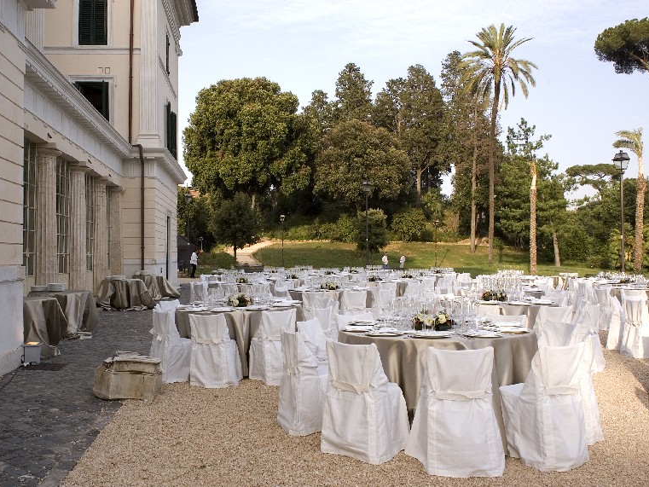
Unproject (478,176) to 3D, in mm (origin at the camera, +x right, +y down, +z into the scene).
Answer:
(11283, -4864, 46274)

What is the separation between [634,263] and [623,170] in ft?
43.1

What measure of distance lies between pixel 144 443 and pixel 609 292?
10.8 metres

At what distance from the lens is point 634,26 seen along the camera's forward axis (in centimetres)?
3280

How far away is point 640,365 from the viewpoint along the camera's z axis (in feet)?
29.3

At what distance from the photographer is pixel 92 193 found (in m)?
17.9

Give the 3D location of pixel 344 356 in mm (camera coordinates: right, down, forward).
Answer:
(151, 872, 4854)

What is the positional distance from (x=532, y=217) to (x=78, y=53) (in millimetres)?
20184

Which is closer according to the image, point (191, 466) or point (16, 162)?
point (191, 466)

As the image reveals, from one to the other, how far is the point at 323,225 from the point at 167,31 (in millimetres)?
24128

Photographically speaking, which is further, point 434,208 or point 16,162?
point 434,208

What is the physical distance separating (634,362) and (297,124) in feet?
120

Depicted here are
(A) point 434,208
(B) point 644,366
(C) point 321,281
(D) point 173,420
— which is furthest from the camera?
(A) point 434,208

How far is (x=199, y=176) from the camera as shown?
4308 centimetres

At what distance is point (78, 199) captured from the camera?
1560 centimetres

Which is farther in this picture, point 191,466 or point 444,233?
point 444,233

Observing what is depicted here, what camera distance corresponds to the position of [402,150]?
48.3 metres

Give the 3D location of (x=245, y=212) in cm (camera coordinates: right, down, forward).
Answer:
(-426, -165, 3379)

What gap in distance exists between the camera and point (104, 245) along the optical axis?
60.5 feet

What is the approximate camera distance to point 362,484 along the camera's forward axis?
169 inches

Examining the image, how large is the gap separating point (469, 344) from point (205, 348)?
347 centimetres

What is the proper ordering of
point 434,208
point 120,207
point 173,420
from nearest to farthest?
point 173,420
point 120,207
point 434,208

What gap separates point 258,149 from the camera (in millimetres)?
42041
